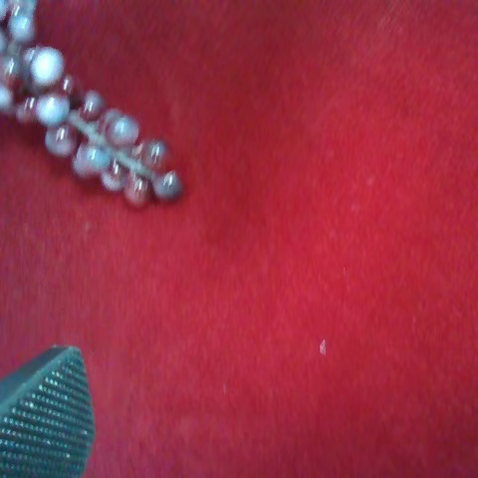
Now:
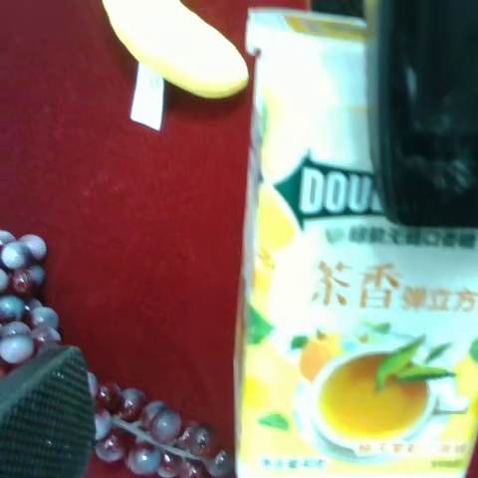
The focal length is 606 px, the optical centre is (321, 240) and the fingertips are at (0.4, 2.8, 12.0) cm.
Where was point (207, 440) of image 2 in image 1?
[160, 155]
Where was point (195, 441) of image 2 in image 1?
[149, 153]
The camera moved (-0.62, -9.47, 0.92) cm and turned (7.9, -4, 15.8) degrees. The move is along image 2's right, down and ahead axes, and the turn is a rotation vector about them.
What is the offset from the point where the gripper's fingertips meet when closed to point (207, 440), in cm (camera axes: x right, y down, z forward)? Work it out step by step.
Match in image 1: (160, 155)
Lens distortion: small
Corrected for the turn = (160, 155) rotated by (-7.9, 4, -15.8) degrees = (199, 279)
Parallax in y = 279 - 440 = -161 px
Pixels from centre = 279 - 240 = 39 px
Depth = (focal length * move down - pixels from centre * move ahead) / parallax = (606 * (-9.47) - 39 * 0.92) / (-161) = (-5738.82 - 35.88) / (-161) = -5774.7 / (-161) = 35.9 cm
Right of the camera = (x - centre x) * depth / focal length = (207 - 321) * 35.9 / 606 = -6.8 cm
Down from the camera = (y - centre y) * depth / focal length = (440 - 240) * 35.9 / 606 = 11.8 cm
From the fingertips = (right, down, depth) - fingertips = (-6.8, 11.8, 35.9) - (0.4, 2.8, 12.0) = (-7.2, 9.0, 23.9) cm
Between the fingers? no
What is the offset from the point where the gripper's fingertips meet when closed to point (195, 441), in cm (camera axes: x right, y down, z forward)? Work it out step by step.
Match in image 1: (149, 153)
Lens distortion: small
Corrected for the turn = (149, 153) rotated by (-7.9, 4, -15.8) degrees = (189, 280)
Parallax in y = 280 - 441 = -161 px
Pixels from centre = 280 - 240 = 40 px
Depth = (focal length * move down - pixels from centre * move ahead) / parallax = (606 * (-9.47) - 40 * 0.92) / (-161) = (-5738.82 - 36.8) / (-161) = -5775.62 / (-161) = 35.9 cm
Right of the camera = (x - centre x) * depth / focal length = (195 - 321) * 35.9 / 606 = -7.5 cm
Down from the camera = (y - centre y) * depth / focal length = (441 - 240) * 35.9 / 606 = 11.9 cm
From the fingertips = (right, down, depth) - fingertips = (-7.5, 11.9, 35.9) - (0.4, 2.8, 12.0) = (-7.9, 9.1, 23.9) cm
Between the fingers? no
